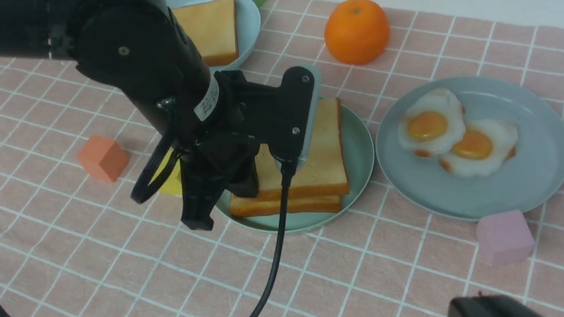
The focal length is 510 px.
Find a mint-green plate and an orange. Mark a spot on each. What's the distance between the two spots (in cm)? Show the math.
Mint-green plate: at (358, 164), depth ≈ 54.5 cm
Orange: at (356, 31), depth ≈ 59.1 cm
Offset in the image plane ≈ 15.7 cm
Depth offset = 59.1 - 54.5 = 4.6 cm
Total distance = √(offset in the image plane² + depth offset²) = √(15.7² + 4.6²) = 16.4 cm
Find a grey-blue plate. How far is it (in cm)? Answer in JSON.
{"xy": [538, 169], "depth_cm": 50.9}
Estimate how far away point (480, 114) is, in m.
0.56
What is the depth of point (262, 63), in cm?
66.6
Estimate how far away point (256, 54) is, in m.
0.68
